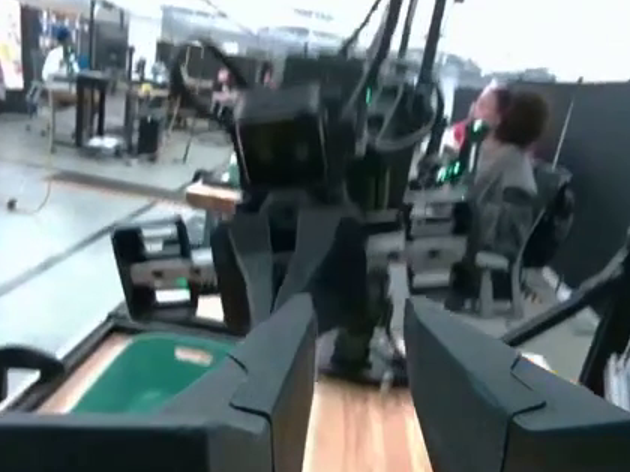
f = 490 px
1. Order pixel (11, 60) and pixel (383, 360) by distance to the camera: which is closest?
pixel (383, 360)
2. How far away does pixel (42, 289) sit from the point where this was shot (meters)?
2.71
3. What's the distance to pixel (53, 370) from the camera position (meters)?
0.60
